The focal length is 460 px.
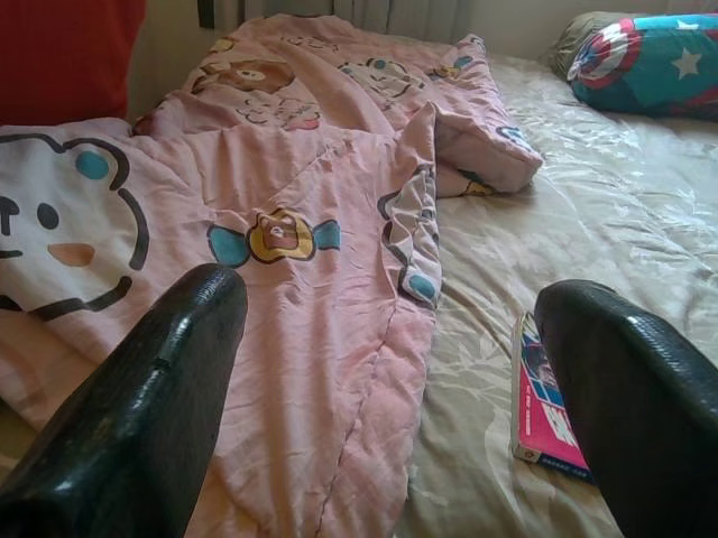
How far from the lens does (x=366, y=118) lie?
0.743m

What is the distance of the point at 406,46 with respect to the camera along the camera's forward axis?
4.005ft

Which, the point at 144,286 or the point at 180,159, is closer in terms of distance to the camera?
the point at 144,286

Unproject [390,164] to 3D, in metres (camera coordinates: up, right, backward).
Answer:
(0.134, 0.039, -0.574)

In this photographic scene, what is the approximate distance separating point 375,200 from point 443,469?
308 millimetres

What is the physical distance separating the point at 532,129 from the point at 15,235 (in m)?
0.914

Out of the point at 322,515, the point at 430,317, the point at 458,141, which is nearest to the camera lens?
the point at 322,515

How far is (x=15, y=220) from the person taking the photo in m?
0.328

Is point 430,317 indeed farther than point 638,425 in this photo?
Yes

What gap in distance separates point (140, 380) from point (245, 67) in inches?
37.77

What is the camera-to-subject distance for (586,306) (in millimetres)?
84

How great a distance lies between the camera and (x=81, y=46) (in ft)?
1.680

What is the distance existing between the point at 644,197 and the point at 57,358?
855mm

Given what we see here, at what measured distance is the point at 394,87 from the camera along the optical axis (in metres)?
0.941

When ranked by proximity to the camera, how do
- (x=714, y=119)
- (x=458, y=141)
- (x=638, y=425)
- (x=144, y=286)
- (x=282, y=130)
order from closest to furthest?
(x=638, y=425) → (x=144, y=286) → (x=282, y=130) → (x=458, y=141) → (x=714, y=119)

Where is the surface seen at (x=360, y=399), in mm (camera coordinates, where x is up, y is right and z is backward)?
(-97, 0, -335)

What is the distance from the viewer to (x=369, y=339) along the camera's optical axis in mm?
385

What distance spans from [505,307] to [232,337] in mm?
421

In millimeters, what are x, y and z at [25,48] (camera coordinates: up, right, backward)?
(218, -329, -441)

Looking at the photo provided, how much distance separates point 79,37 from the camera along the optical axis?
1.651 ft

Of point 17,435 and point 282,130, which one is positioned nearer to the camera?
point 17,435

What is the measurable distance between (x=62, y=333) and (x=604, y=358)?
33.4 centimetres

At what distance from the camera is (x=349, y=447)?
0.306m
